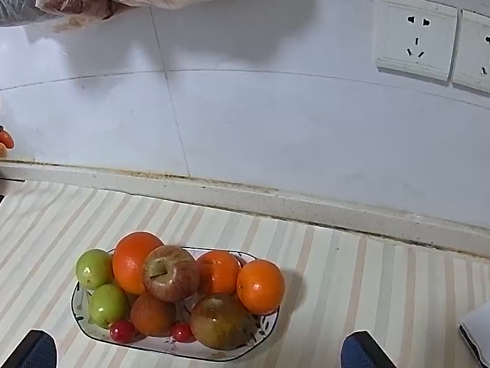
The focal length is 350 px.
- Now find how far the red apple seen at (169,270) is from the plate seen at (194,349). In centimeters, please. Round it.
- Roughly 10 cm.
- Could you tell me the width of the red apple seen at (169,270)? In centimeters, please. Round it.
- Somewhere near 6 cm.
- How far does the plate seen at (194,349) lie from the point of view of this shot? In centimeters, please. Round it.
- About 40 cm.
